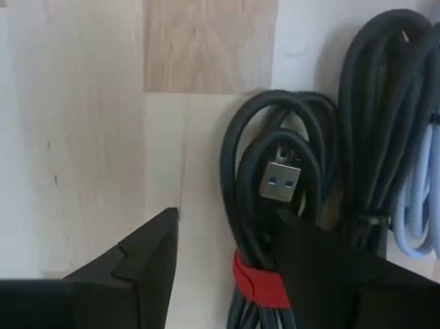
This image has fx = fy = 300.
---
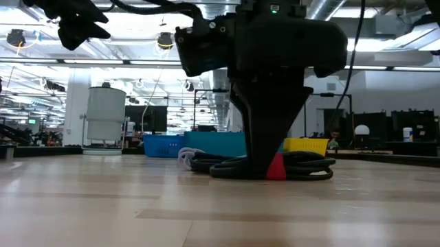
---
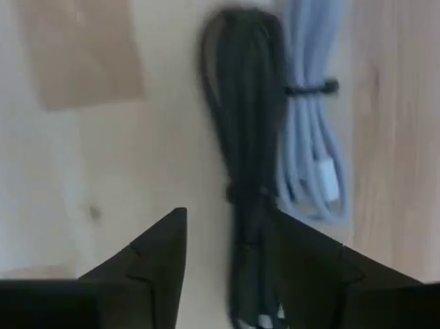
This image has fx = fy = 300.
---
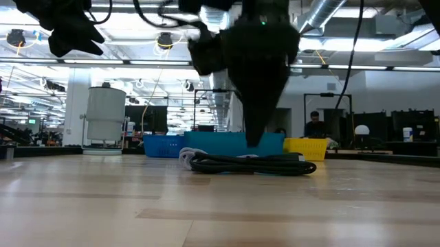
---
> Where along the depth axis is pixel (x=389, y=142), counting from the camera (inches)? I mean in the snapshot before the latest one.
5.6 inches.
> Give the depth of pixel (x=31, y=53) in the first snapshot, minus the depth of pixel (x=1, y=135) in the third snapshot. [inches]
-1.6 inches.
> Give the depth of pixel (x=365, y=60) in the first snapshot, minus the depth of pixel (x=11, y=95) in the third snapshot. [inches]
-1.1 inches.
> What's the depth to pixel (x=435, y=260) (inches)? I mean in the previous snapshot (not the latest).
6.2 inches.
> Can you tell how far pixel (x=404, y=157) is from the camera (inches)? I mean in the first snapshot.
4.0 inches.
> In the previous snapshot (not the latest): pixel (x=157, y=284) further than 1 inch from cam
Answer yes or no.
Yes.
